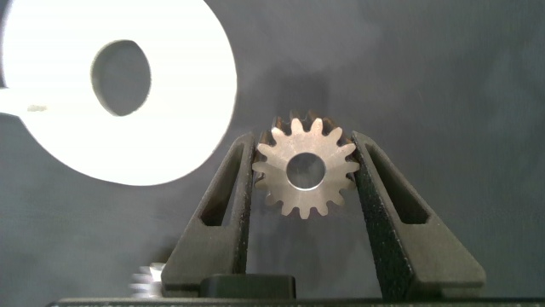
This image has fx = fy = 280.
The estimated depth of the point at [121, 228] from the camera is 20.1 cm.
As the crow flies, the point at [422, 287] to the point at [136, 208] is 18.9 cm.
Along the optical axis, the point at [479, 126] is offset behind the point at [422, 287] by 11.2 cm.
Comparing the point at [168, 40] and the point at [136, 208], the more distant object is the point at [136, 208].
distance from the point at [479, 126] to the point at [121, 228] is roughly 25.4 cm
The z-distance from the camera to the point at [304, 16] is 16.6 cm.
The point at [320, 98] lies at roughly 17.5 cm from the camera.
